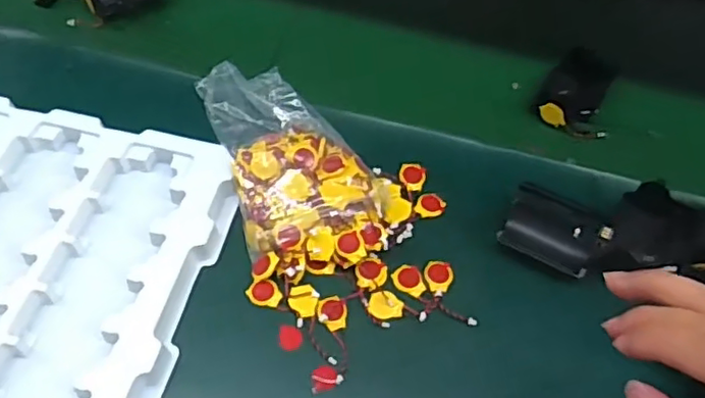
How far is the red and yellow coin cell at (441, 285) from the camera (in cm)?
44.0
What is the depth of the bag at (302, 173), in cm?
47.2
